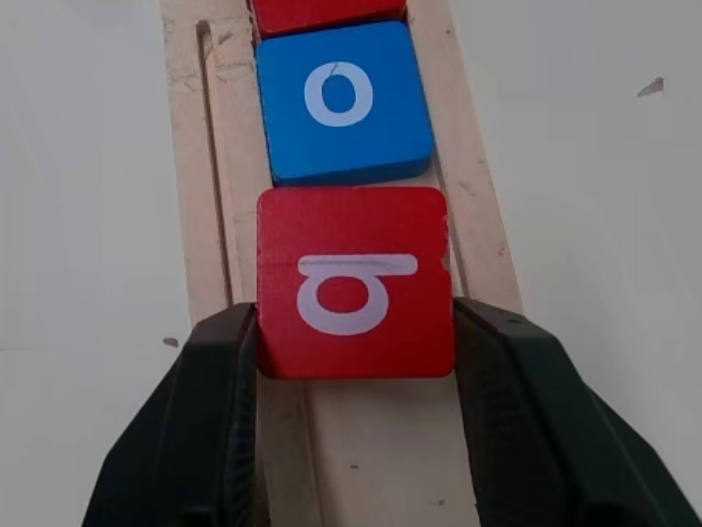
Estimate the camera's range to the spot at pixel 362,365. In meters, please. Leave out the unit.
0.096

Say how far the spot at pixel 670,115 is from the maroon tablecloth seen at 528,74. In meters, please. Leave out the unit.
No maroon tablecloth in this image

Point to the wooden tray, then give the depth in meters.
184,125, 0.126 meters

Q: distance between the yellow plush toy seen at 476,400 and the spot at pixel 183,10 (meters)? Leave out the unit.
No yellow plush toy in view

